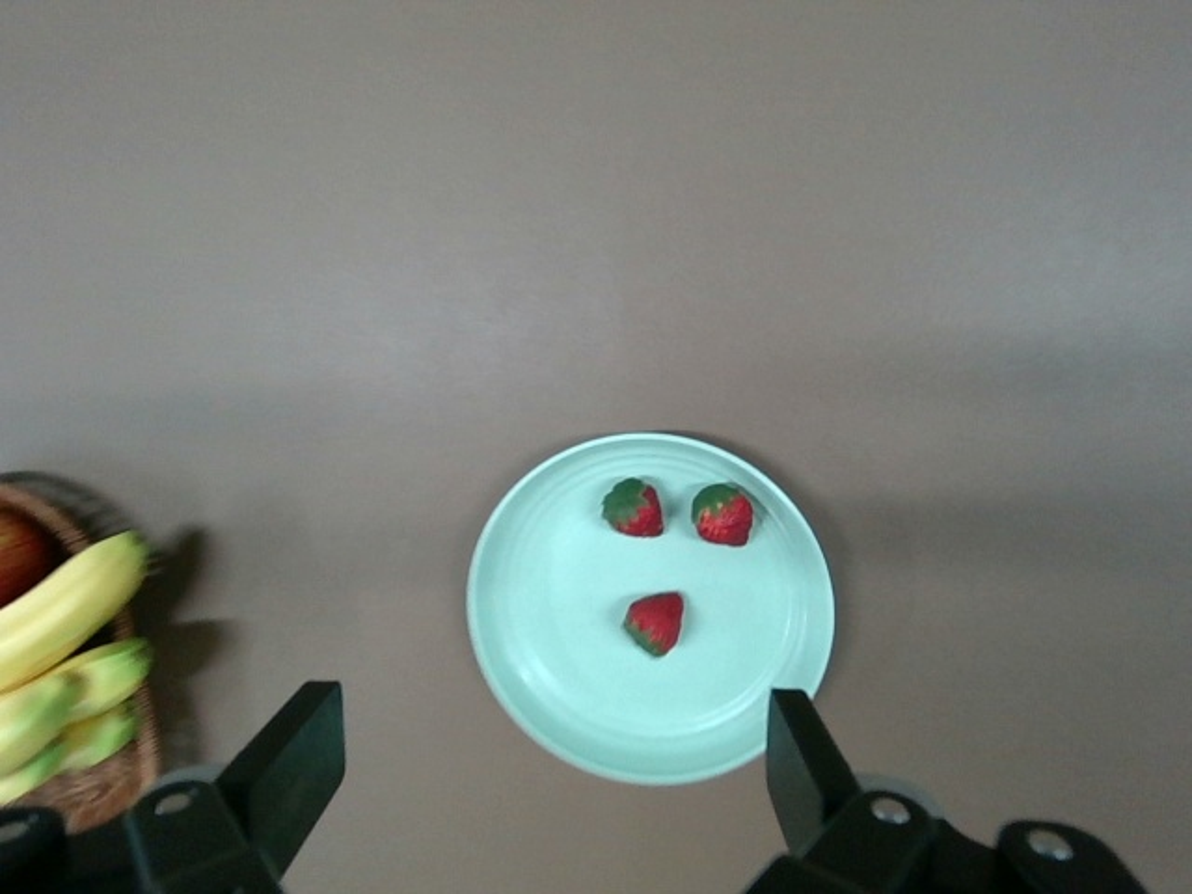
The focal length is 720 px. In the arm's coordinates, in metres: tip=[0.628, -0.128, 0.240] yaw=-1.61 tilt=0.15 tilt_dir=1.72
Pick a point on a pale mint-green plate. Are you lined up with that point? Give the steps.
Pale mint-green plate: at (626, 716)
Going straight down, the gripper lands at: (646, 523)
Error right in the image ~ -0.014 m
Error up in the image ~ -0.121 m
Image right, in the arm's axes = (cos(yaw), sin(yaw)) = (cos(-1.61), sin(-1.61)) = (-0.039, -0.999)
Image up, in the arm's axes = (-sin(yaw), cos(yaw)) = (0.999, -0.039)
Move = error right * image right + error up * image up = -0.014 * (-0.039, -0.999) + (-0.121) * (0.999, -0.039) = (-0.120, 0.019) m
New position = tip + move = (0.628, -0.128) + (-0.120, 0.019) = (0.508, -0.109) m
Length of the move = sqrt((-0.120)**2 + 0.019**2) = 0.121 m
Lined up (within 0.02 m)? 0.121 >= 0.02, so no
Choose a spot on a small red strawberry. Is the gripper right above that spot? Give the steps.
Small red strawberry: at (630, 503)
Going straight down, the gripper lands at: (646, 523)
Error right in the image ~ -0.007 m
Error up in the image ~ 0.012 m
Image right, in the arm's axes = (cos(yaw), sin(yaw)) = (cos(-1.61), sin(-1.61)) = (-0.039, -0.999)
Image up, in the arm's axes = (-sin(yaw), cos(yaw)) = (0.999, -0.039)
Move = error right * image right + error up * image up = -0.007 * (-0.039, -0.999) + 0.012 * (0.999, -0.039) = (0.012, 0.007) m
New position = tip + move = (0.628, -0.128) + (0.012, 0.007) = (0.640, -0.121) m
Length of the move = sqrt(0.012**2 + 0.007**2) = 0.014 m
Lined up (within 0.02 m)? 0.014 < 0.02, so yes
